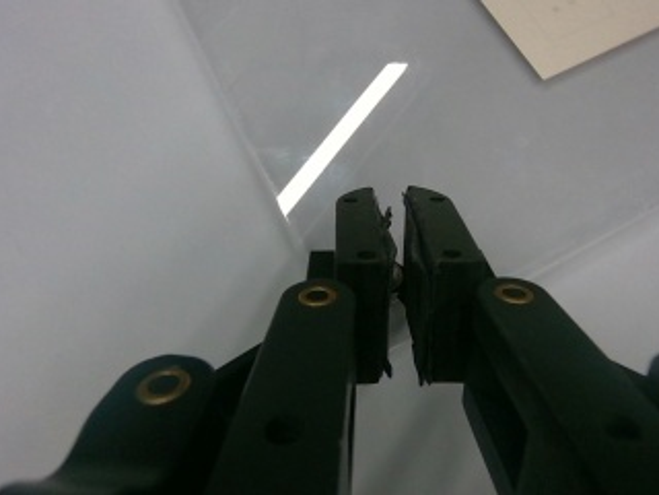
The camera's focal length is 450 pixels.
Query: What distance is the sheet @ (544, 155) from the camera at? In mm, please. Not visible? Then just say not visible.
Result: 124
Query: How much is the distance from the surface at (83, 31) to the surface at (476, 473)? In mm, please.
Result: 178
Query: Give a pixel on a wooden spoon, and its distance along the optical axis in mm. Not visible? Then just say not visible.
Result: not visible
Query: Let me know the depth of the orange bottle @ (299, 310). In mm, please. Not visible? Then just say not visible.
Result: not visible
